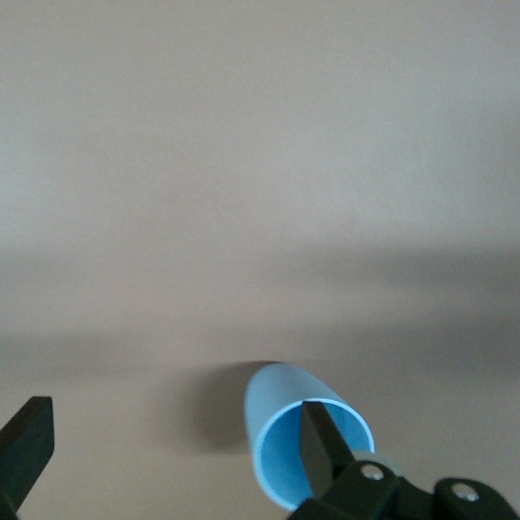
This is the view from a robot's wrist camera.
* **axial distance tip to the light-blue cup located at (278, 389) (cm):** 12.8
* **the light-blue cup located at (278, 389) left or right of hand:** right
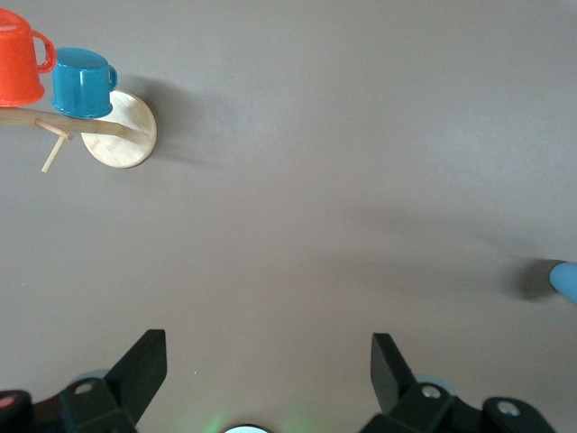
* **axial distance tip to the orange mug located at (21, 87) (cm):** 19.6
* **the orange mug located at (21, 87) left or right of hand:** left
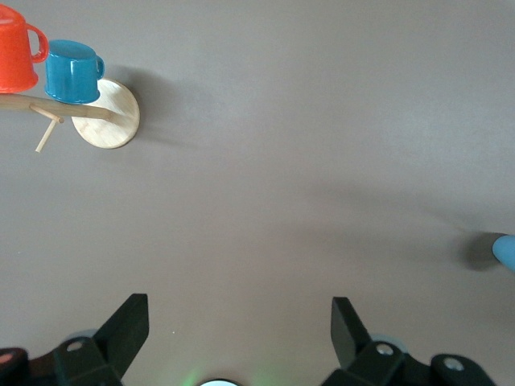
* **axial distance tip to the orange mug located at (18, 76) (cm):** 19.3
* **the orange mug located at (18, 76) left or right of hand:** left
